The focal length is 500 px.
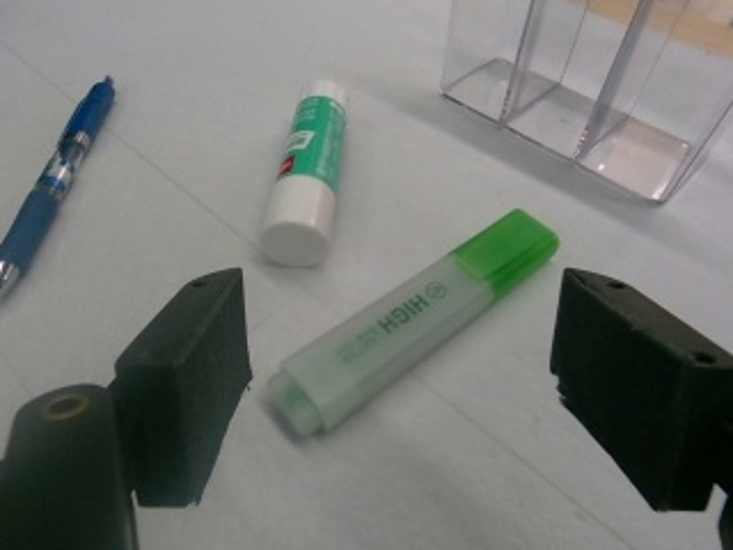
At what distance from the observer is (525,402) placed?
16.3cm

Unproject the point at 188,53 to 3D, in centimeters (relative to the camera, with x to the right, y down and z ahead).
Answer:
(-10.8, -13.4, 29.8)

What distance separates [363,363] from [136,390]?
93 millimetres

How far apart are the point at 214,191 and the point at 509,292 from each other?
135 millimetres

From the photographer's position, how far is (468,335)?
0.582 feet

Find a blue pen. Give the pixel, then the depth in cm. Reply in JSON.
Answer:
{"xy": [49, 184], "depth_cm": 20.8}

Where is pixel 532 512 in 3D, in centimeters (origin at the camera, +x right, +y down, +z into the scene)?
(4.7, 6.8, 14.3)

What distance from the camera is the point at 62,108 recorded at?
26.2cm

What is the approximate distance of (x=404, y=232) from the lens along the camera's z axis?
20.9cm

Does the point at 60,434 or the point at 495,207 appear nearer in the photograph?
the point at 60,434

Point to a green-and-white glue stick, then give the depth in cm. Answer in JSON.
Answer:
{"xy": [308, 173], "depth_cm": 19.2}

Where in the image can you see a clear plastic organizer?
(605, 79)

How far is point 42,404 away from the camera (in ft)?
0.209

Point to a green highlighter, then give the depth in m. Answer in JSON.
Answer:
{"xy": [415, 317], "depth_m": 0.165}

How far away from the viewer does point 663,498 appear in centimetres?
7.3

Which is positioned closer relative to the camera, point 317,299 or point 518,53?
point 317,299

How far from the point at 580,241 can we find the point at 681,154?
0.170 ft

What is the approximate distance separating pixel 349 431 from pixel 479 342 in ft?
0.183

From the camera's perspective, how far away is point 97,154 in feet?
0.781

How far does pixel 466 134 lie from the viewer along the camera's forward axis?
0.252 metres
